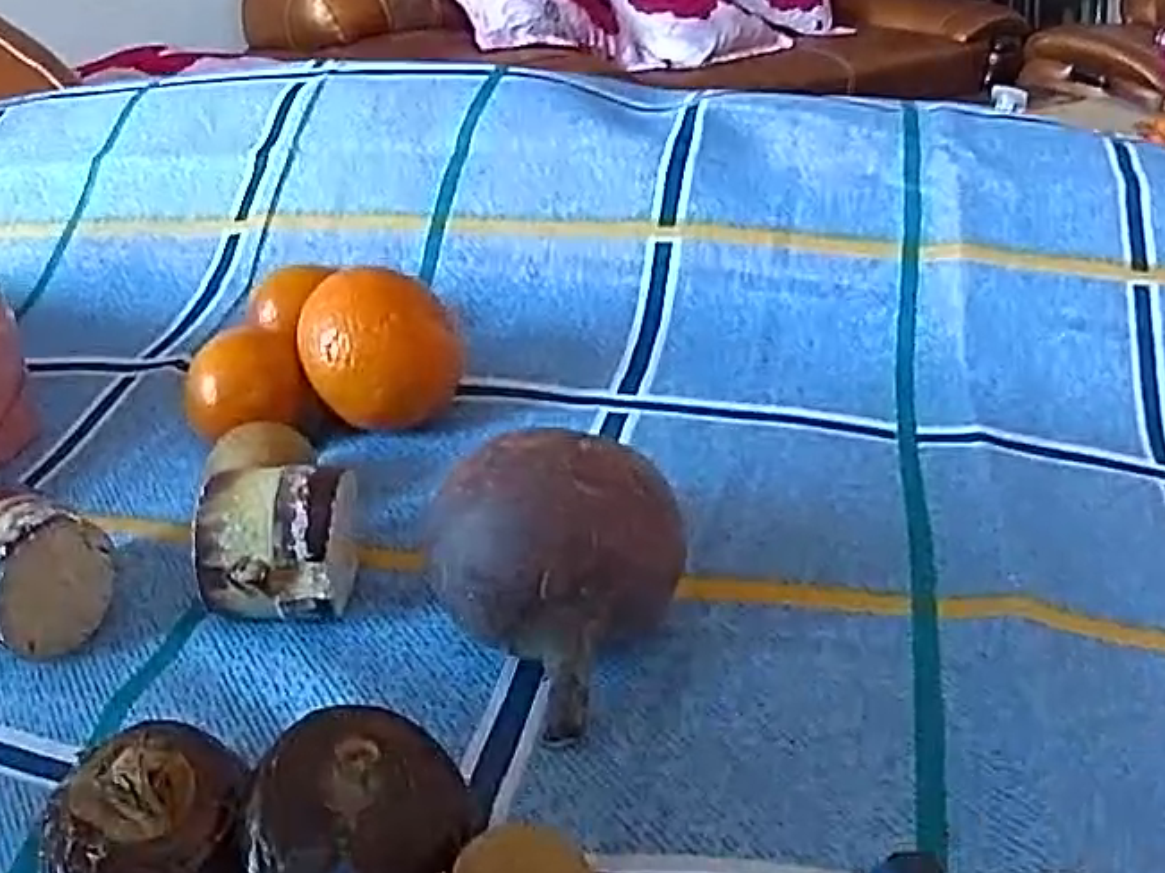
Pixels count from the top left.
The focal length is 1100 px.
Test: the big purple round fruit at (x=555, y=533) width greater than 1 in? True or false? true
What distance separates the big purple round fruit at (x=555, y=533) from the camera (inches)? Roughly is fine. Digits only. 8
